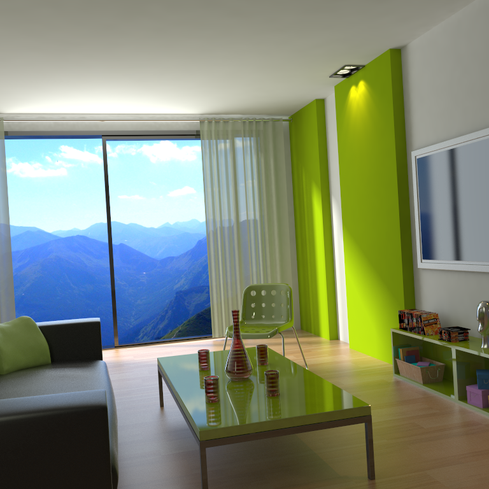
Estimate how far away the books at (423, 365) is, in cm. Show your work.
Endpoints: (410, 363), (434, 364)
Physical size ≈ 18.1 cm
Size in the image = sqrt((434 - 410)^2 + (364 - 363)^2) = 24 px
Focal length ≈ 560 px
Distance from the camera = focal length * physical size / size in the image = 560 * 18.1 / 24 = 422.3 cm
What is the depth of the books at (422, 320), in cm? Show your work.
Endpoints: (398, 319), (440, 325)
Physical size ≈ 31.9 cm
Size in the image = sqrt((440 - 398)^2 + (325 - 319)^2) = 42 px
Distance from the camera = focal length * physical size / size in the image = 560 * 31.9 / 42 = 425.3 cm
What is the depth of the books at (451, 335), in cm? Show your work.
Endpoints: (438, 333), (468, 333)
Physical size ≈ 20.9 cm
Size in the image = 468 - 438 = 30 px
Distance from the camera = focal length * physical size / size in the image = 560 * 20.9 / 30 = 390.1 cm
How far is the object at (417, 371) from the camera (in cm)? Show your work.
Endpoints: (396, 362), (443, 376)
Physical size ≈ 37.3 cm
Size in the image = sqrt((443 - 396)^2 + (376 - 362)^2) = 49 px
Distance from the camera = focal length * physical size / size in the image = 560 * 37.3 / 49 = 426.3 cm
